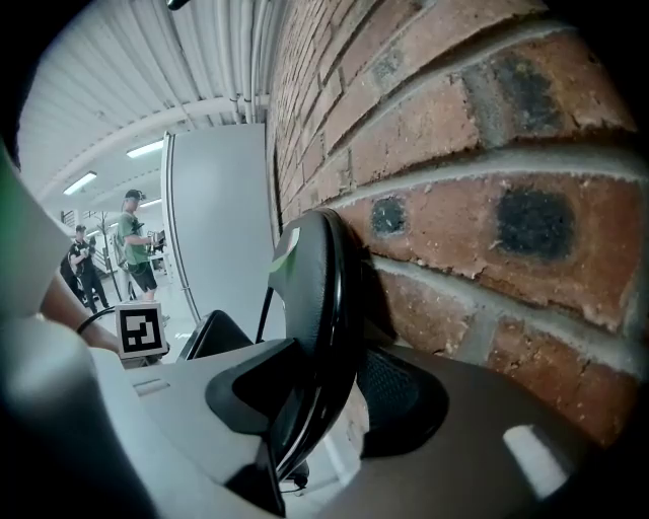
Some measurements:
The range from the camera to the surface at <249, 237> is 28.3 inches.
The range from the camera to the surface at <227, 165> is 23.5 inches.
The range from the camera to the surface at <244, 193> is 26.0 inches.
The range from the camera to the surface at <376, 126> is 3.5 inches.
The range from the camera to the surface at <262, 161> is 25.7 inches.
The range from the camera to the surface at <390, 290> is 4.3 inches.
